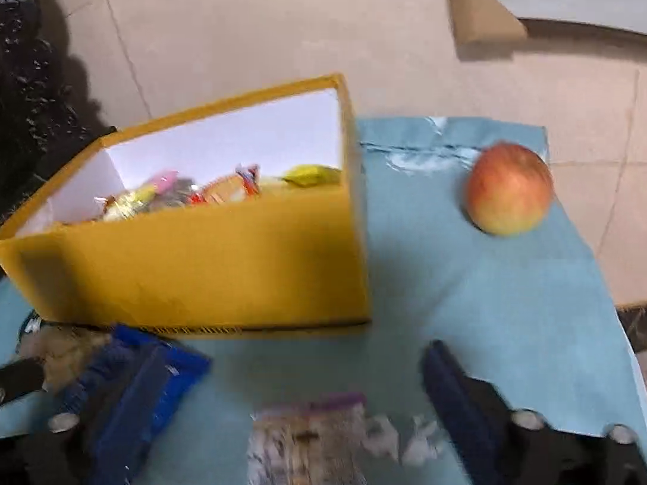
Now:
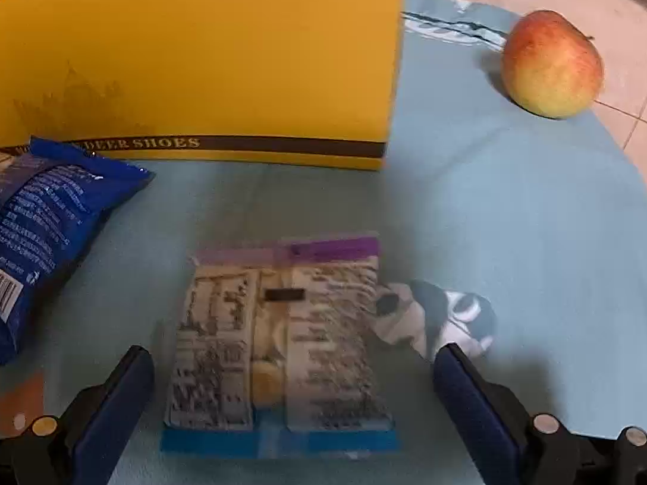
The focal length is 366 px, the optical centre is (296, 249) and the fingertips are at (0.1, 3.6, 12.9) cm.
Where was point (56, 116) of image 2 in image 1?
[132, 312]
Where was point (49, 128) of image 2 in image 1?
[126, 318]
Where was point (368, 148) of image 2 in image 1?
[355, 323]
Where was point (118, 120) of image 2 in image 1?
[179, 316]
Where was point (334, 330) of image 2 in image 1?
[336, 453]
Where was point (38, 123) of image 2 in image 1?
[116, 313]
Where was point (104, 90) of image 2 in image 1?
[167, 301]
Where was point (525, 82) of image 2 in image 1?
[484, 218]
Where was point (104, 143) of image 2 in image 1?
[172, 329]
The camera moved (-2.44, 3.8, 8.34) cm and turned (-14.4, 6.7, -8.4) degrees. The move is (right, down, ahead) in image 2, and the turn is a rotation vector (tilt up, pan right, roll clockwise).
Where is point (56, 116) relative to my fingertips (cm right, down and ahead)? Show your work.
Match in image 1: (132, 312)
Lens distortion: too large to triangulate
Depth ~ 16.3 cm
Right of the camera ~ -13.4 cm
Down from the camera ~ -7.4 cm
From the fingertips = (right, down, depth) - fingertips = (-13.4, -7.4, 16.3) - (0.1, 3.6, 12.9) = (-13.5, -11.0, 3.4) cm
Between the fingers? no
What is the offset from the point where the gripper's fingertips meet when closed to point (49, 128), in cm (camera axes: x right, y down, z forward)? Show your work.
Match in image 1: (126, 318)
Lens distortion: too large to triangulate
Depth ~ 17.1 cm
Right of the camera ~ -14.6 cm
Down from the camera ~ -7.1 cm
From the fingertips = (right, down, depth) - fingertips = (-14.6, -7.1, 17.1) - (0.1, 3.6, 12.9) = (-14.7, -10.7, 4.2) cm
Between the fingers? no
